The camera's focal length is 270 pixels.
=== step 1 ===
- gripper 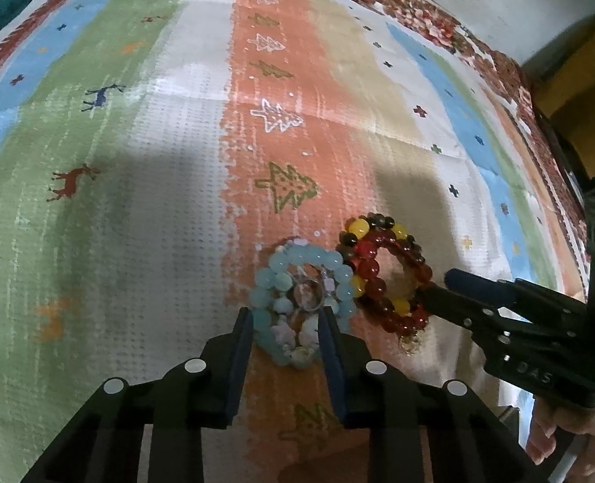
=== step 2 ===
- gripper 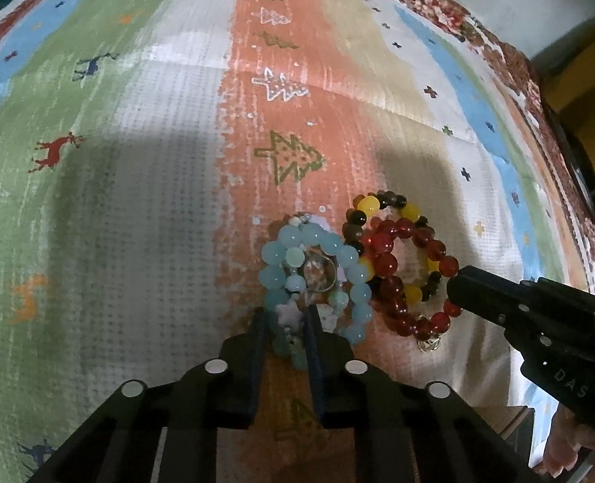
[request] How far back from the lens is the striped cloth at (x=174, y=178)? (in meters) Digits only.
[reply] 0.126
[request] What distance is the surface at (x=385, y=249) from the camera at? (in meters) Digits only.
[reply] 0.150
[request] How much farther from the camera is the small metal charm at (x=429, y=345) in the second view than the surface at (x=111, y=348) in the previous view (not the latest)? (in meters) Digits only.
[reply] 0.050
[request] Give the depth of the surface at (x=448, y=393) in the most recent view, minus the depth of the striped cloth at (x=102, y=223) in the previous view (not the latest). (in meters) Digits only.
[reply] -0.062
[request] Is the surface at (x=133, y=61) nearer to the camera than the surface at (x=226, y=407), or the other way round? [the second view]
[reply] surface at (x=226, y=407)
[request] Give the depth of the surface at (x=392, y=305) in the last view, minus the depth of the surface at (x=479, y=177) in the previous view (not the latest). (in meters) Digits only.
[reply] -0.145
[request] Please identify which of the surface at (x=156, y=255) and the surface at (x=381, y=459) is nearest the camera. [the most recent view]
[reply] surface at (x=381, y=459)
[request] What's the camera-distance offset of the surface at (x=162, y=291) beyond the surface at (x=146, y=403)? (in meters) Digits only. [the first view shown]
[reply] 0.066
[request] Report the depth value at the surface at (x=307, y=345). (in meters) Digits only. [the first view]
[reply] 0.137
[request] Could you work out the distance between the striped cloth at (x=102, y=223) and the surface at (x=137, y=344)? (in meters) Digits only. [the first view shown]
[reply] 0.069
